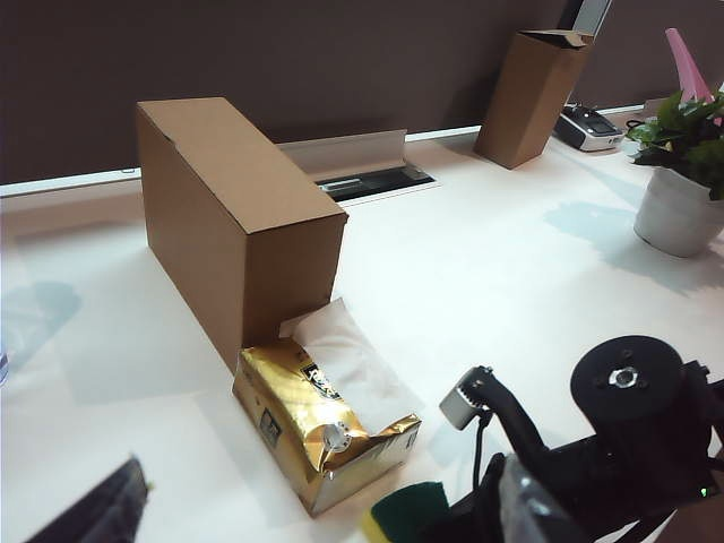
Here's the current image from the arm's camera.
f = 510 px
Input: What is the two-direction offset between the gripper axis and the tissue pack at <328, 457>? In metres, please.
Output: Shift 0.024 metres to the left and 0.218 metres down.
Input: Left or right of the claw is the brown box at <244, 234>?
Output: Should be left.
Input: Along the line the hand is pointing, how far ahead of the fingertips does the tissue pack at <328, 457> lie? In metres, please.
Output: 0.196 metres more.
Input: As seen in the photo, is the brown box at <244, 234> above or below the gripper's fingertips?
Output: The brown box at <244, 234> appears above the gripper's fingertips in the photo.
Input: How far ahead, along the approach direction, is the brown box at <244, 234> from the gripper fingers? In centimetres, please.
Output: It's 27.6 centimetres.
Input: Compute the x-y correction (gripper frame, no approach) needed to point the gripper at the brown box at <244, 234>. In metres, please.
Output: The in-plane displacement from the gripper axis to the brown box at <244, 234> amounts to 0.086 metres to the left and 0.078 metres down.
